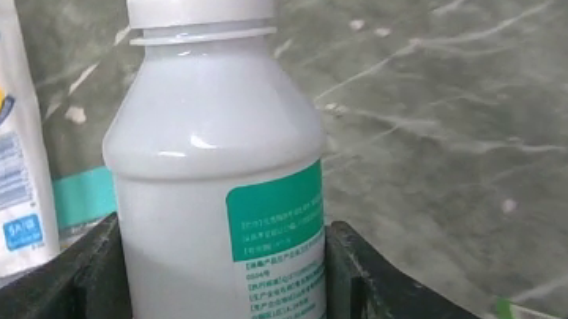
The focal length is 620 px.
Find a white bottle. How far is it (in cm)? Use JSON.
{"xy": [215, 142], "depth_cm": 11.0}
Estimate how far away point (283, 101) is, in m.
0.118
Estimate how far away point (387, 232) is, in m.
0.243
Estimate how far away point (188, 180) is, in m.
0.111
